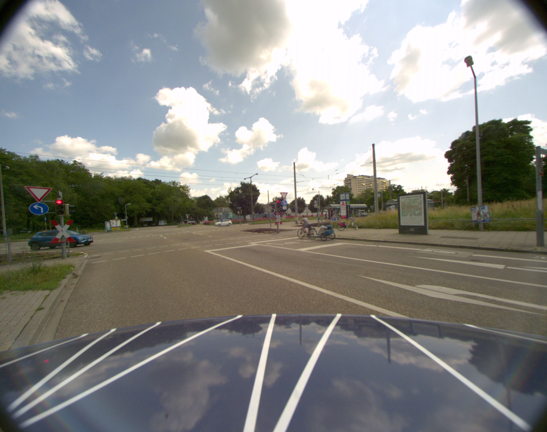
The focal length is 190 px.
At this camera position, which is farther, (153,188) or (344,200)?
(153,188)

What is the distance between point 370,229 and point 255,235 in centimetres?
1001

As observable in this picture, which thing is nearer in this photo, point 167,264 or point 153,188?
point 167,264

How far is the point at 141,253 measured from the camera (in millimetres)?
11504

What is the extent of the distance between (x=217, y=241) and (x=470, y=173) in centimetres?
5700

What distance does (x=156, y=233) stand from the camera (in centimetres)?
2749

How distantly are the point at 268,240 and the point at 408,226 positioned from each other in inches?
346

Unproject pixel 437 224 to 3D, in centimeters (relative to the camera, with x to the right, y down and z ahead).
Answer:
(1054, 41, 1244)

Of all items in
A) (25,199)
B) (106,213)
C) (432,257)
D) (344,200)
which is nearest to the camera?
(432,257)

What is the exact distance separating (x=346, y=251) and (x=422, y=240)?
14.7 ft

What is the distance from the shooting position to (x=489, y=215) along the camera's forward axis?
1282 cm

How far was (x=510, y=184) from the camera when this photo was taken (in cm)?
3952

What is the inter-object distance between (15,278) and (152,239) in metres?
12.7

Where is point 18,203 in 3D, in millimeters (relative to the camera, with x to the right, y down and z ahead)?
(-45329, -2600, 33959)

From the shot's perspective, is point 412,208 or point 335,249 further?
point 412,208

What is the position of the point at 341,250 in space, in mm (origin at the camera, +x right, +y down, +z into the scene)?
(3052, 1485, 8793)

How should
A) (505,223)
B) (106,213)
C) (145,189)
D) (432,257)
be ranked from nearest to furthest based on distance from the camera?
1. (432,257)
2. (505,223)
3. (106,213)
4. (145,189)

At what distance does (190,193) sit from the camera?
76.6 metres

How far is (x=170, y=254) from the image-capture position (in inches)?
395

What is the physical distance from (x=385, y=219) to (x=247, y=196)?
132 feet

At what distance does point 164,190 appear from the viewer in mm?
69650

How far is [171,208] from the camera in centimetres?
6913

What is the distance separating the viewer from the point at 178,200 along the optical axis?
71231 mm
